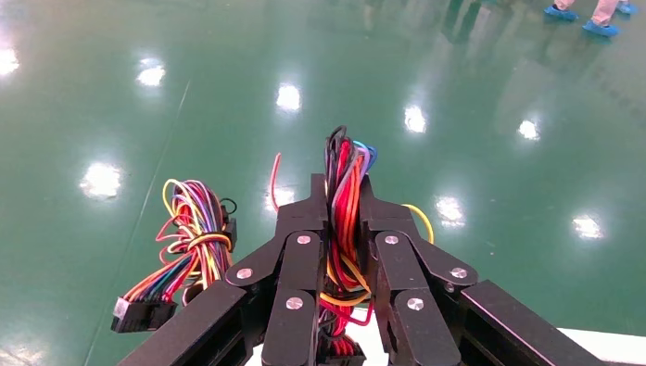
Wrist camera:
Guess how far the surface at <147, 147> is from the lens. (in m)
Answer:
1.583 m
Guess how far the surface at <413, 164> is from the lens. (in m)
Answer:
1.768 m
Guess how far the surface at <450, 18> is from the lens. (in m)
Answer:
2.749 m
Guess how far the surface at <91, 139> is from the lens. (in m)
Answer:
1.560 m
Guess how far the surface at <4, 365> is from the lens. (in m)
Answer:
1.022 m
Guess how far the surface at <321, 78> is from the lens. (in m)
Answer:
2.072 m
